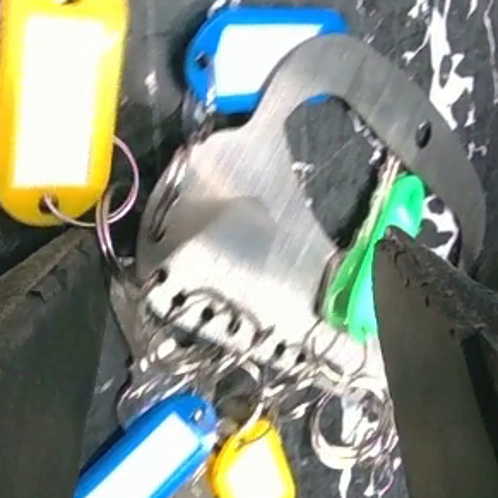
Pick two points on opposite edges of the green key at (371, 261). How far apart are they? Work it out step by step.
Physical size ≈ 4.5 cm
Edges: (345, 327), (407, 174)
Size in pixels = sqrt((407 - 345)^2 + (327 - 174)^2) = 165 px
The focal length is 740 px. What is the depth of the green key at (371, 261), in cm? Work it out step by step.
Depth = focal length * physical size / size in pixels = 740 * 4.5 / 165 = 20.2 cm
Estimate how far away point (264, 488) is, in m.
0.202
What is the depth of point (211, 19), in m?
0.150
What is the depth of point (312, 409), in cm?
21.2
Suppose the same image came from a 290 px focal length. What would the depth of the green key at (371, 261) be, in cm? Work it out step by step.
Depth = focal length * physical size / size in pixels = 290 * 4.5 / 165 = 7.9 cm
